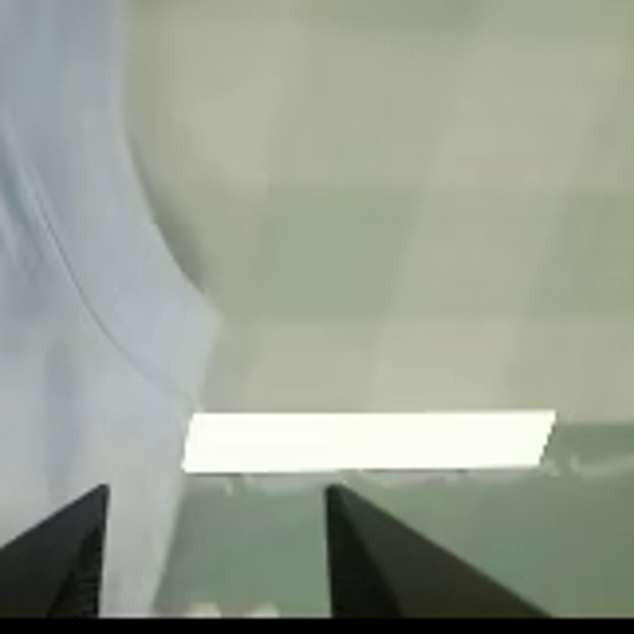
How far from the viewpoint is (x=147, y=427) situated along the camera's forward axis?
0.252 m

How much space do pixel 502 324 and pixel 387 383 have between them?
3.6 cm

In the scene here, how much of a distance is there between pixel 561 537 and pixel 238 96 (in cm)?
20.6

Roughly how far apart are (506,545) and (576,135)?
0.495ft

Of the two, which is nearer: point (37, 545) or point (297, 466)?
point (37, 545)

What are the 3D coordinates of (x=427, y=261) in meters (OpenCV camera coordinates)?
(0.029, -0.015, 0.247)

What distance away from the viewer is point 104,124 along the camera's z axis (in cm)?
19.9

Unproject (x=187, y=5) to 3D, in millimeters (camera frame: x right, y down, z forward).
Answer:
(-27, -66, 191)

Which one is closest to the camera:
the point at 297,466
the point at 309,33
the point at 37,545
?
the point at 37,545

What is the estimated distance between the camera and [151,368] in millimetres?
241

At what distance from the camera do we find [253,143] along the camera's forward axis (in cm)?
21.3

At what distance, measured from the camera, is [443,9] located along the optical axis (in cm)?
20.9

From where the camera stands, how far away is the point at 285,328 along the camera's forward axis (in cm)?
24.6

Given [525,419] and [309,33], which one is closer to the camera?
[309,33]

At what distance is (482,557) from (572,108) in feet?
0.531

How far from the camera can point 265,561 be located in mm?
294

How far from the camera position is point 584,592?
0.348 m

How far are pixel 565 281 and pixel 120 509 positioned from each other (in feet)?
0.475

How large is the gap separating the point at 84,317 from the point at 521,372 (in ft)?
0.434

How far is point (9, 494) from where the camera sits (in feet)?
0.822

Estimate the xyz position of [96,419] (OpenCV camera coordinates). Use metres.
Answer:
(-0.061, 0.028, 0.245)

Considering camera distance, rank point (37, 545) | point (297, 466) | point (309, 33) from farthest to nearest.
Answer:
point (297, 466)
point (309, 33)
point (37, 545)

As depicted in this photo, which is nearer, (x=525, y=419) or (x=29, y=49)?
(x=29, y=49)
